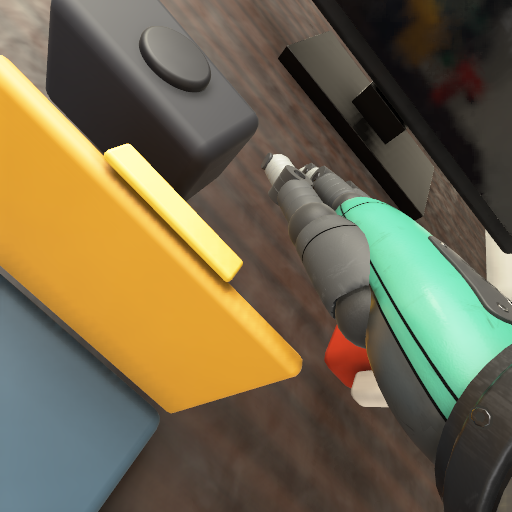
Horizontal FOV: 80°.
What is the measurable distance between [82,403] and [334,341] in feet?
0.707

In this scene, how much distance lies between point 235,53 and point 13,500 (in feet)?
1.975

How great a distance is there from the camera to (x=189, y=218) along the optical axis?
0.413ft

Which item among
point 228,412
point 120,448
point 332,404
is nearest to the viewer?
point 120,448

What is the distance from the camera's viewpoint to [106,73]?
0.649 feet

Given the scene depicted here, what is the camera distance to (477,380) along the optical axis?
61 millimetres

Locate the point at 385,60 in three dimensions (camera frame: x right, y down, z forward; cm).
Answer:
(24.1, -36.4, 56.5)

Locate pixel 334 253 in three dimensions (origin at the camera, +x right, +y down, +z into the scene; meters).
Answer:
(0.027, -0.001, 0.105)

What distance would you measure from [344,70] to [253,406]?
2.391ft

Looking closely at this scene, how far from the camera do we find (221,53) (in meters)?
0.494

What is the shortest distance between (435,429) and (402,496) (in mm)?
417

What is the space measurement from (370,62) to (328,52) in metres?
0.129

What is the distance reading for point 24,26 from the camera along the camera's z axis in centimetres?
31.1

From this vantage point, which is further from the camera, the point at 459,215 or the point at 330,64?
the point at 459,215

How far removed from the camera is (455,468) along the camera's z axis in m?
0.057

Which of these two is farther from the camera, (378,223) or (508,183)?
(508,183)

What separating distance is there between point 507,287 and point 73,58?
97.5cm

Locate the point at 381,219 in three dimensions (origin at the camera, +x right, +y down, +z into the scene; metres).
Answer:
(0.045, -0.013, 0.110)

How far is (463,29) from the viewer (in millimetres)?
492

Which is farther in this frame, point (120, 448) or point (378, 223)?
point (120, 448)

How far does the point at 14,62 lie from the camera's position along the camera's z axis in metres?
0.291

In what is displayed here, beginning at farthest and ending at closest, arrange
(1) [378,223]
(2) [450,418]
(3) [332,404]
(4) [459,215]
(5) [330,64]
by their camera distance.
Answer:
(4) [459,215] → (5) [330,64] → (3) [332,404] → (1) [378,223] → (2) [450,418]

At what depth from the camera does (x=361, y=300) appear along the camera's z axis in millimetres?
93
